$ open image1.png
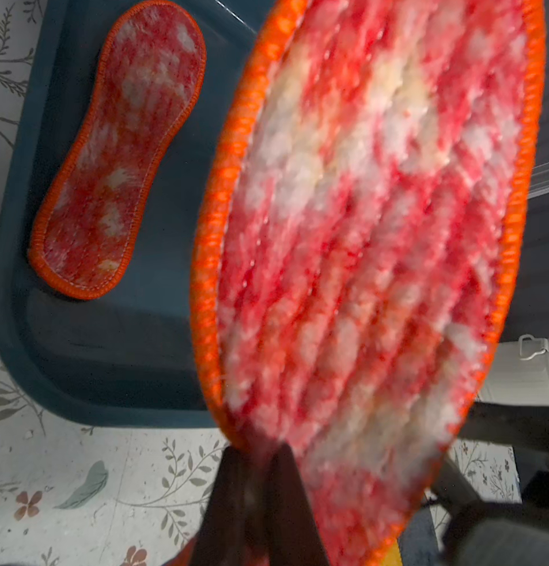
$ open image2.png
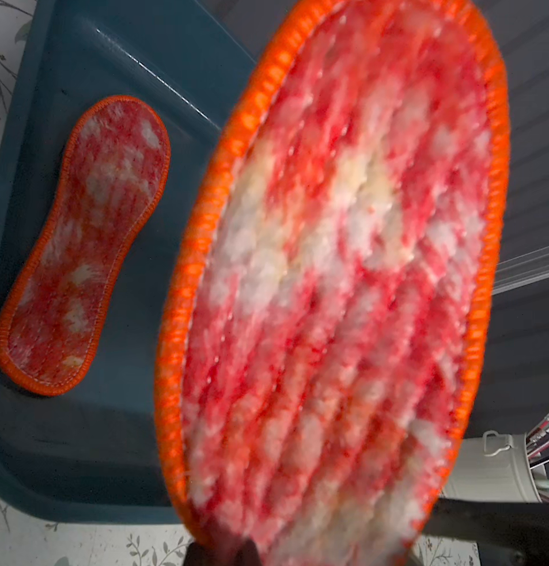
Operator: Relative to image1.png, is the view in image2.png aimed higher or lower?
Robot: Higher.
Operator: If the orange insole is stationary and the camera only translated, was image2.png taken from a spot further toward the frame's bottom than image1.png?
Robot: No.
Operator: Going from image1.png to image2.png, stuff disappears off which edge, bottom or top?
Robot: Bottom.
